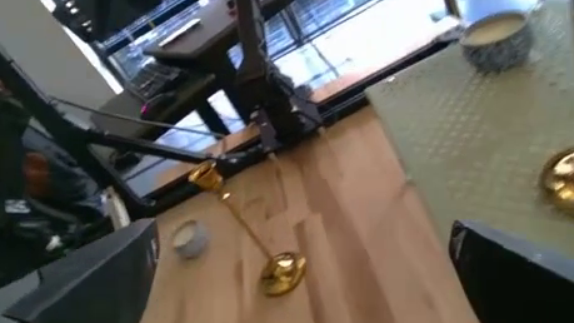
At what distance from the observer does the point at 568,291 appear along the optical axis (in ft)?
0.23

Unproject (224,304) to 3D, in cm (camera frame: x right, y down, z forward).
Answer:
(-8.6, 19.7, 55.2)

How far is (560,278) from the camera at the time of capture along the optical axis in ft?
0.24

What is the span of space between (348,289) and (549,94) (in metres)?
0.29

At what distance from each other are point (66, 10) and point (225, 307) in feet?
1.41

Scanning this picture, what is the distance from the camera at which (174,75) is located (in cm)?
127.4

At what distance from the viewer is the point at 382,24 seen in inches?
128.45

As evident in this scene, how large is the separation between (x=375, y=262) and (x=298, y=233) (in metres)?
0.14

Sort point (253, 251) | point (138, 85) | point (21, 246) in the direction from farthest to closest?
1. point (138, 85)
2. point (21, 246)
3. point (253, 251)

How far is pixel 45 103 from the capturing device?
68.7cm

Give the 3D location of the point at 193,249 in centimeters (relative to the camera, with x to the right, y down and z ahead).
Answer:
(-15.4, 14.5, 65.9)

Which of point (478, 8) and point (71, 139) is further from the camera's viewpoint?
point (478, 8)

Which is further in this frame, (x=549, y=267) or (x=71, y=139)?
(x=71, y=139)

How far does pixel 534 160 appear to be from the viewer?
297 millimetres

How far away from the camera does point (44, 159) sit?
1.79m

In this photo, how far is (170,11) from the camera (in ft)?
11.32

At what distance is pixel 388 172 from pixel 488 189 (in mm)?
310

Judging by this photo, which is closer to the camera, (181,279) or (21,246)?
(181,279)

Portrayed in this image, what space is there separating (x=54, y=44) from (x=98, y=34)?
3583mm

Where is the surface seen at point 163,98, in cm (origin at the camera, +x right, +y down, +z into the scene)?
(-36.2, -18.4, 117.1)

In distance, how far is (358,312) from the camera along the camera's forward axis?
1.468 feet

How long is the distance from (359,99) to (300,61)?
280.3 cm

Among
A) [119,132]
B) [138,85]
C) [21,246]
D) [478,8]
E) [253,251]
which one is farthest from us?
[478,8]
